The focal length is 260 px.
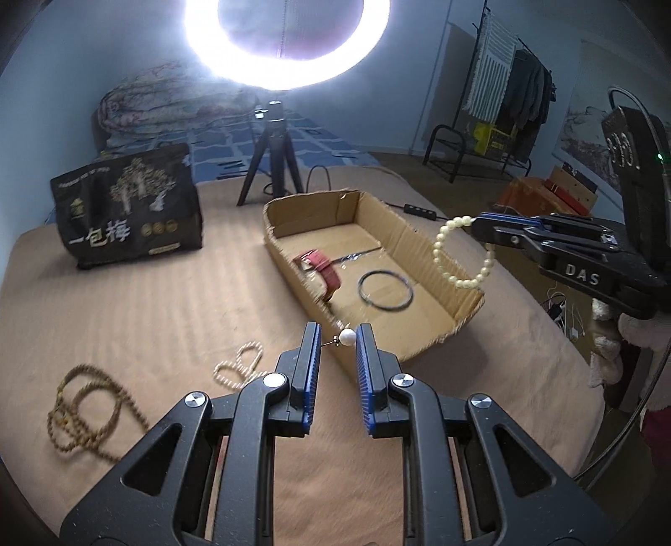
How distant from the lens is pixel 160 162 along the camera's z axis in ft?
0.800

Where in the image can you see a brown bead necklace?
(84,399)

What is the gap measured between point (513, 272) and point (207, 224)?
123.2 cm

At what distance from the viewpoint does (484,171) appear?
2.185 metres

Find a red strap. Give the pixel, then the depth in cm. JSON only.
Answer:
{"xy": [323, 269], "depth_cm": 25.7}

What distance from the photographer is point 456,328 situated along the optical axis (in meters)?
0.213

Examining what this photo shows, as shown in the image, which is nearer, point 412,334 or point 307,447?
point 307,447

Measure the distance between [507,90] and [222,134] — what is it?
7.162 ft

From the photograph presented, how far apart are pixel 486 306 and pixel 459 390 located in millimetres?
157

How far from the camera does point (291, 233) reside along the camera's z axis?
376 millimetres

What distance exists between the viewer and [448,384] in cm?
23.8

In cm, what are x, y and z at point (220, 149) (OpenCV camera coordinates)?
(-35.1, -35.0, 67.0)

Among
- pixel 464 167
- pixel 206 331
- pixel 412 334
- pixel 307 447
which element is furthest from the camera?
pixel 464 167

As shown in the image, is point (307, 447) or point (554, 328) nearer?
point (307, 447)

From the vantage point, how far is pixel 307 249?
354mm

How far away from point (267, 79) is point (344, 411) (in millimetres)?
383

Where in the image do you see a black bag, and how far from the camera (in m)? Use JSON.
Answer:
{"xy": [130, 202], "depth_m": 0.248}

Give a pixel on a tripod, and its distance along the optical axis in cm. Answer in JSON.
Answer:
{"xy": [273, 156], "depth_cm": 33.0}

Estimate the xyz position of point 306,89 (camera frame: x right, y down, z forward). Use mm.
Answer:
(-190, -1109, 1352)

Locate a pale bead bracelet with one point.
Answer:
[445,252]

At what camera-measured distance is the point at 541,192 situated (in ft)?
3.944

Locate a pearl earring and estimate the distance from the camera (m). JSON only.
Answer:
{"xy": [346, 337], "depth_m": 0.119}

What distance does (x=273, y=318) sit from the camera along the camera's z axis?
268 millimetres
